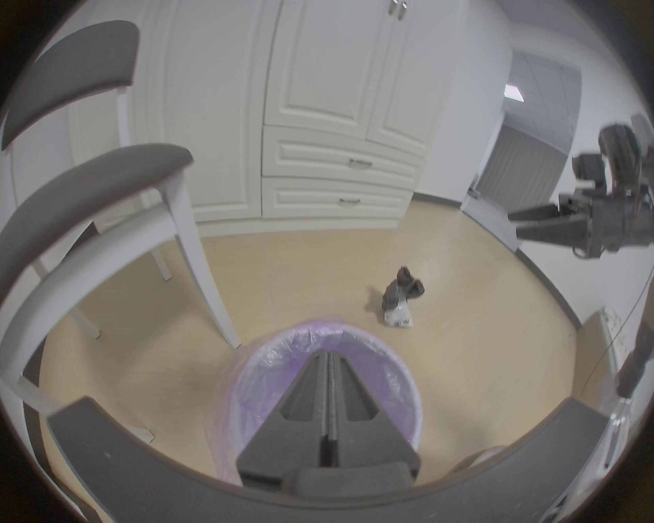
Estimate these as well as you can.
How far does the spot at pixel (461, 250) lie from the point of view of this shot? About 105.3 cm.
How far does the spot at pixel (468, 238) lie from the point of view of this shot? About 126.8 cm.
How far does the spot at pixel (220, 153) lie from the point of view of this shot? About 48.5 cm.
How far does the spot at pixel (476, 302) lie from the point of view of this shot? About 68.7 cm.
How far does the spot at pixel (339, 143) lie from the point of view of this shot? About 59.7 cm.
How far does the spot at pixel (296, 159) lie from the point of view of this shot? About 59.2 cm.
